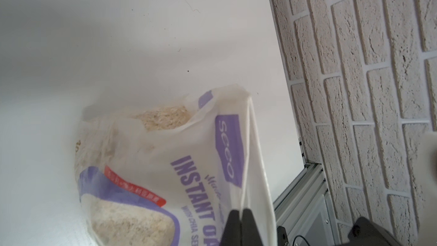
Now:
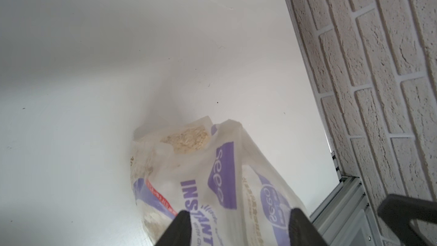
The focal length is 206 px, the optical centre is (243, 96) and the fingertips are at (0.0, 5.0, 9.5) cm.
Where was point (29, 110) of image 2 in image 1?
out of view
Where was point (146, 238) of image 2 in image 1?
[92, 245]
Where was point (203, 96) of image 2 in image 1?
[174, 70]
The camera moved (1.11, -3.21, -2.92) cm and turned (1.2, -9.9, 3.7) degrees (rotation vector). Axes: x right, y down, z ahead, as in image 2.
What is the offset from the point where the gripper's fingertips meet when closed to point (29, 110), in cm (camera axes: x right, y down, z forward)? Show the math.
Match in image 1: out of view, so can't triangulate
Depth ≈ 21.0 cm
Right of the camera = (x - centre x) · depth / focal length = (29 - 243) · 21.0 / 206 = -21.8 cm
Down from the camera = (y - centre y) · depth / focal length = (110 - 96) · 21.0 / 206 = 1.4 cm
From the fingertips = (right, down, depth) - fingertips = (-21.8, 1.4, 21.0) - (0.0, 5.0, 9.5) = (-21.8, -3.6, 11.5) cm
Between the fingers? no
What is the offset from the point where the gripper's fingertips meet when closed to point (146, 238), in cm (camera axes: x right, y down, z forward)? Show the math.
Match in image 1: (92, 245)
Lens distortion: small, but non-square pixels can throw off triangulation
Depth ≈ 25.2 cm
Right of the camera ≈ -11.9 cm
Down from the camera ≈ 16.2 cm
From the fingertips = (right, down, depth) - fingertips = (-11.9, 16.2, 25.2) - (0.0, 5.0, 9.5) = (-11.9, 11.2, 15.7) cm
Between the fingers? no
